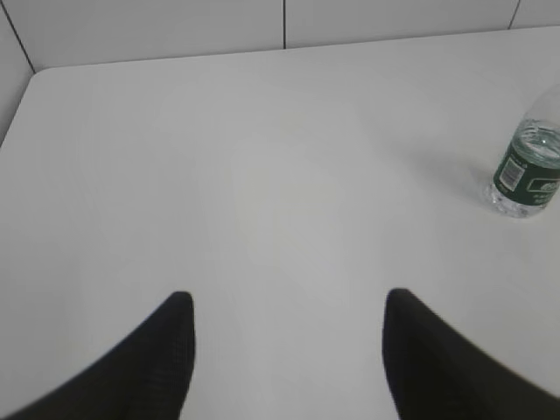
lateral move to align with the bottle = 23.8cm to the right.
axial distance tip to the bottle = 30.8cm.
